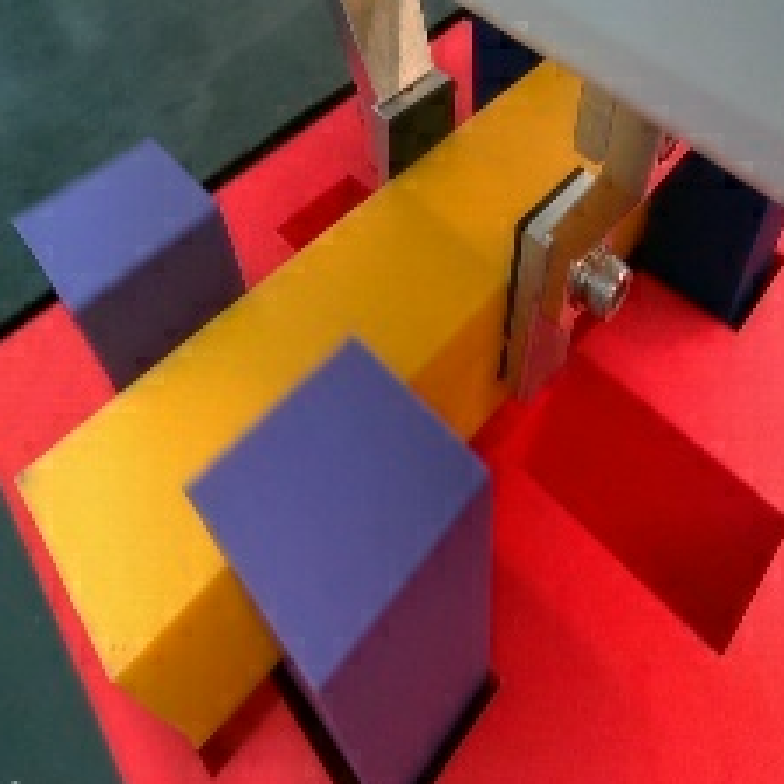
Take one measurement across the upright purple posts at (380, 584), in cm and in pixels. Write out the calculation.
True span: about 3.1 cm
Endpoints: (274, 637), (491, 531)
Span in pixels = sqrt((491 - 274)^2 + (637 - 531)^2) = 242 px
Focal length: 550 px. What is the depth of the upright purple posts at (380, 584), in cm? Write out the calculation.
Depth = focal length * true span / span in pixels = 550 * 3.1 / 242 = 7.0 cm
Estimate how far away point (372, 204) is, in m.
0.126
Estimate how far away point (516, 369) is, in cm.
12.6
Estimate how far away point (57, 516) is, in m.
0.088
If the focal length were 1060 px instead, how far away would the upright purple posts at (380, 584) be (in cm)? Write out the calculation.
Depth = focal length * true span / span in pixels = 1060 * 3.1 / 242 = 13.6 cm
